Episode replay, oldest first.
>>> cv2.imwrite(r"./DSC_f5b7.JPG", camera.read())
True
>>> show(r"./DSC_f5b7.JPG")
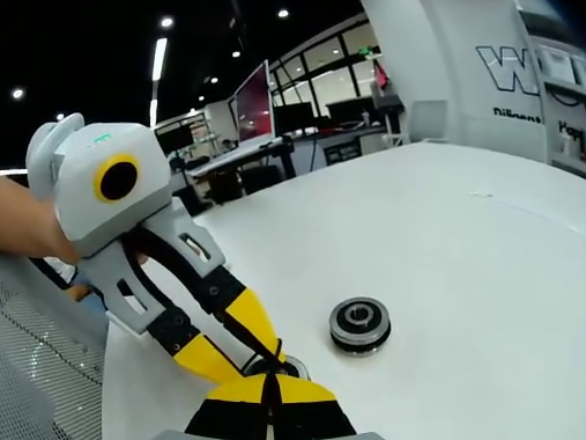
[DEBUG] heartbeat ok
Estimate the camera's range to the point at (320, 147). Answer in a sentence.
The point at (320, 147) sits 2.072 meters from the camera.
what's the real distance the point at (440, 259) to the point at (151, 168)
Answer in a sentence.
The straight-line distance between the point at (440, 259) and the point at (151, 168) is 0.258 meters.
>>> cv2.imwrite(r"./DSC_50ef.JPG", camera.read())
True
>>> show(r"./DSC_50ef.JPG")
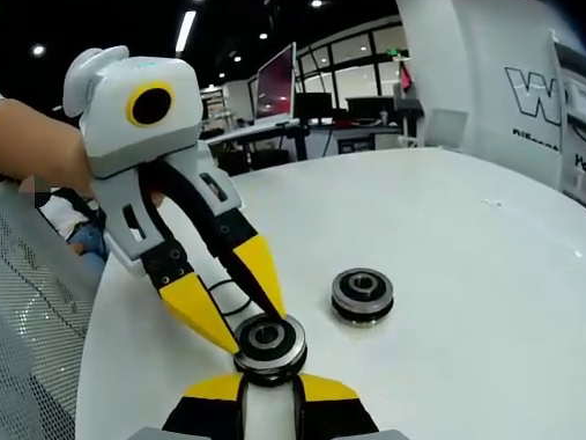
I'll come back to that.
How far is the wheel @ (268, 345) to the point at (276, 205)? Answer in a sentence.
As the crow flies, the wheel @ (268, 345) to the point at (276, 205) is 0.264 meters.
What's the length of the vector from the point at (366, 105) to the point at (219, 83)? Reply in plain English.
Straight-line distance, the point at (366, 105) to the point at (219, 83): 3.318 meters.
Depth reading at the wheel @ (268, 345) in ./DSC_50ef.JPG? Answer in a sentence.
The distance from the camera to the wheel @ (268, 345) in ./DSC_50ef.JPG is 0.112 meters.
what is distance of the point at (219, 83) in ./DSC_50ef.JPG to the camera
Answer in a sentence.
The point at (219, 83) in ./DSC_50ef.JPG appears at a camera distance of 4.532 meters.
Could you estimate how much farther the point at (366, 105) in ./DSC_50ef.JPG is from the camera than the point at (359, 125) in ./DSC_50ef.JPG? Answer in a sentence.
Relative to the camera, the point at (366, 105) in ./DSC_50ef.JPG is deeper than the point at (359, 125) in ./DSC_50ef.JPG by 0.772 meters.
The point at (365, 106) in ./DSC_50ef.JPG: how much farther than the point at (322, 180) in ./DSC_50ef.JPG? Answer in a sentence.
Relative to the camera, the point at (365, 106) in ./DSC_50ef.JPG is deeper than the point at (322, 180) in ./DSC_50ef.JPG by 2.440 meters.
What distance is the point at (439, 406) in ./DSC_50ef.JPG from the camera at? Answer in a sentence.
The point at (439, 406) in ./DSC_50ef.JPG sits 0.081 meters from the camera.
